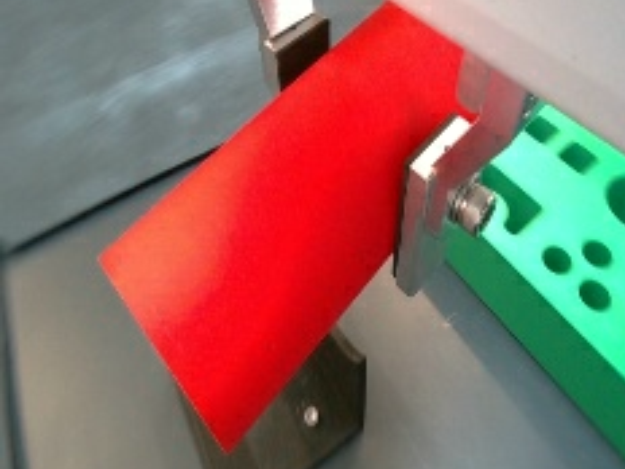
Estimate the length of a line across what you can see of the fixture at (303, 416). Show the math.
Real span: about 11.0 cm
Endpoints: (199, 456), (365, 393)
Apparent span = sqrt((365 - 199)^2 + (456 - 393)^2) = 178 px
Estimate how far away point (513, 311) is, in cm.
32.9
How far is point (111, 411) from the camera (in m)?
0.32
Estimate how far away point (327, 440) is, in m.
0.30
